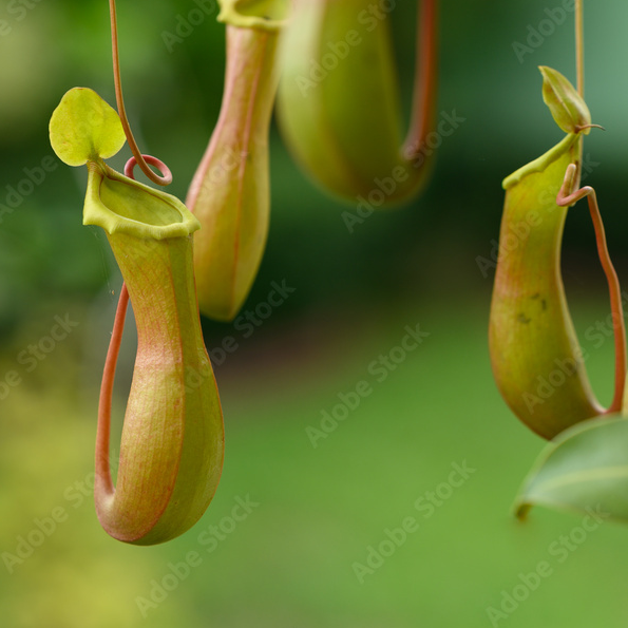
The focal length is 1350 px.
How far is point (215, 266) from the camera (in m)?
0.428
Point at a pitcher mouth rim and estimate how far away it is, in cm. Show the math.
Pixel: (128, 222)
Edge pixels: (87, 190), (193, 232)
Span in the image = √((193 − 87)² + (232 − 190)²) = 114 px
Real span ≈ 3.1 cm
Depth = focal length × real span ÷ span in the image = 1350 × 3.1 ÷ 114 = 36.7 cm
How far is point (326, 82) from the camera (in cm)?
55.4
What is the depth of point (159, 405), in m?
0.363
